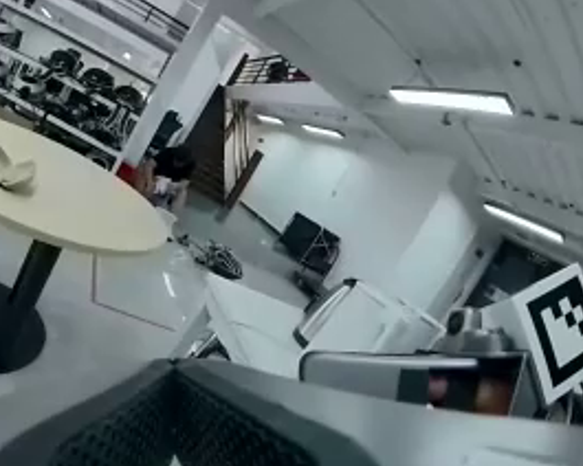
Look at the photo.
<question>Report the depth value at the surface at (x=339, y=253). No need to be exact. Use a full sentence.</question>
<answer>The surface at (x=339, y=253) has a depth from the camera of 227 in.</answer>
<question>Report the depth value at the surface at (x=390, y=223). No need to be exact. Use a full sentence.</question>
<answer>The surface at (x=390, y=223) has a depth from the camera of 210 in.</answer>
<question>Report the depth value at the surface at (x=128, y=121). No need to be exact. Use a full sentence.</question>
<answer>The surface at (x=128, y=121) has a depth from the camera of 113 in.</answer>
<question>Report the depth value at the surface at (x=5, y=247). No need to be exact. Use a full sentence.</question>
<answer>The surface at (x=5, y=247) has a depth from the camera of 56 in.</answer>
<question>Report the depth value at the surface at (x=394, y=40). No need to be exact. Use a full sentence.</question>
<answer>The surface at (x=394, y=40) has a depth from the camera of 118 in.</answer>
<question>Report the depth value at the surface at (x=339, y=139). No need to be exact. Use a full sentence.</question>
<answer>The surface at (x=339, y=139) has a depth from the camera of 259 in.</answer>
